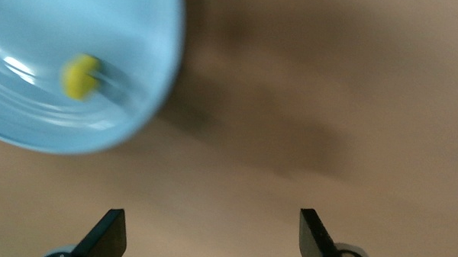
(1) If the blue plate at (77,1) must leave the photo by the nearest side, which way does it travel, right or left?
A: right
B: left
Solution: B: left
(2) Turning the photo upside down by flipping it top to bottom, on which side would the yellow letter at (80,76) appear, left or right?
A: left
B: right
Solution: A: left
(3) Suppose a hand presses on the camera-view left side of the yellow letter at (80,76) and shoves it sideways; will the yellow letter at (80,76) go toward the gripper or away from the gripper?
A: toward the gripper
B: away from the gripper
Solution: A: toward the gripper
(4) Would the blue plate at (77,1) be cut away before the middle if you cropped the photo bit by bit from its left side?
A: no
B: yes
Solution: B: yes
